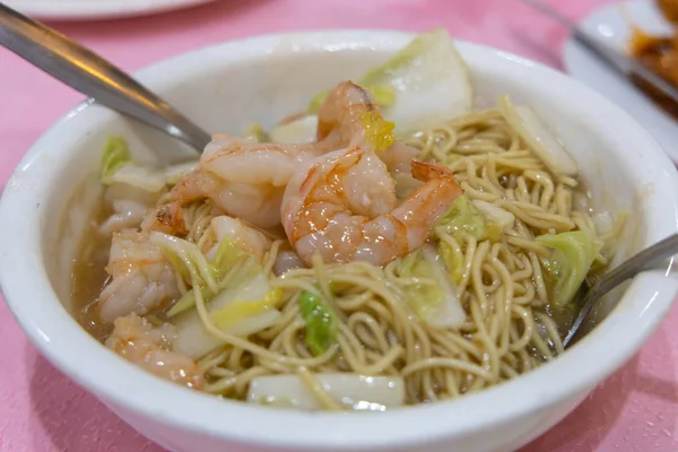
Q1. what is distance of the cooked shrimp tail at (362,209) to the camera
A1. 27.1 centimeters or so.

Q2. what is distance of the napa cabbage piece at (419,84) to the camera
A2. 33.2 centimeters or so.

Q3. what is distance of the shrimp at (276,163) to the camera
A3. 27.6 centimeters or so.

